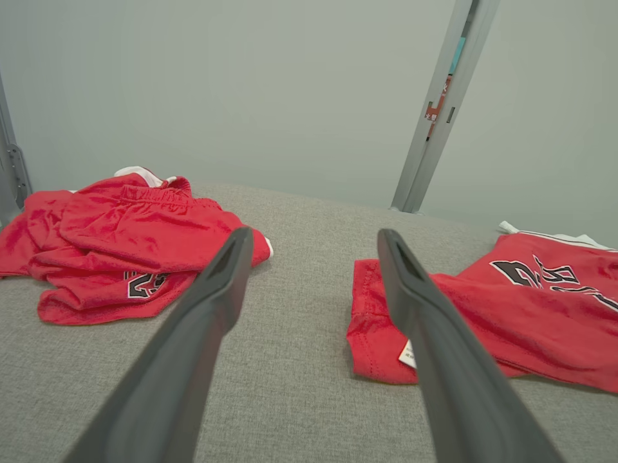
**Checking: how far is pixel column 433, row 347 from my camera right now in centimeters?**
6.8

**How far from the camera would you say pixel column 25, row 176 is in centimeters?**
78.6

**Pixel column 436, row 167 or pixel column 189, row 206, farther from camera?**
pixel column 436, row 167

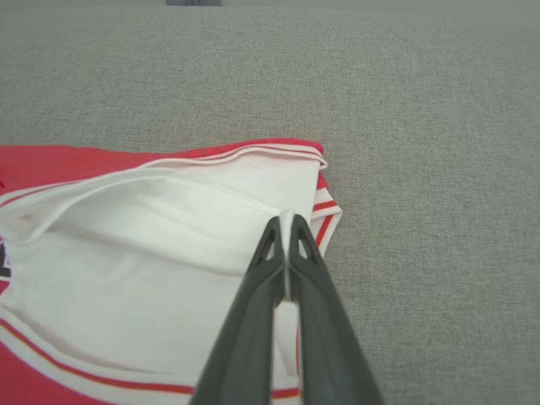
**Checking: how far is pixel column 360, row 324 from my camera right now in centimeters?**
14.8

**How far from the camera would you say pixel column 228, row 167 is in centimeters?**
16.9

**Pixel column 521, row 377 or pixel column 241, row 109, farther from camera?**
pixel column 241, row 109

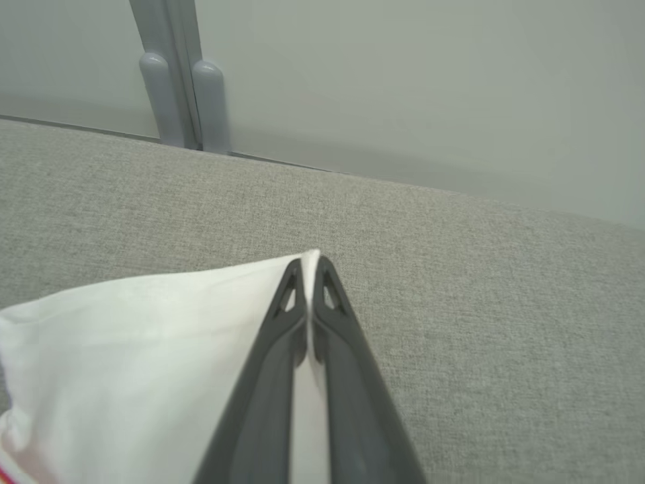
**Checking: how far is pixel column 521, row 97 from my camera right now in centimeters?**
41.9

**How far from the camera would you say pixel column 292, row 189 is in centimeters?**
20.1

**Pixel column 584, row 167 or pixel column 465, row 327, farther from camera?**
pixel column 584, row 167

